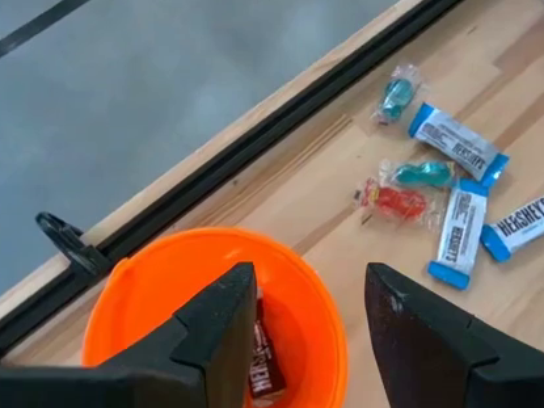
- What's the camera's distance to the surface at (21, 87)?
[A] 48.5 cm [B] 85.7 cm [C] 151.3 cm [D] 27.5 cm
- [C] 151.3 cm
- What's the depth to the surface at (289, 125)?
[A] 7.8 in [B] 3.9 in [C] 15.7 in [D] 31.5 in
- [C] 15.7 in
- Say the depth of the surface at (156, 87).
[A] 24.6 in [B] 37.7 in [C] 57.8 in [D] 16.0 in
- [C] 57.8 in
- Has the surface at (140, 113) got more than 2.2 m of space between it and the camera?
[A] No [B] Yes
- [A] No
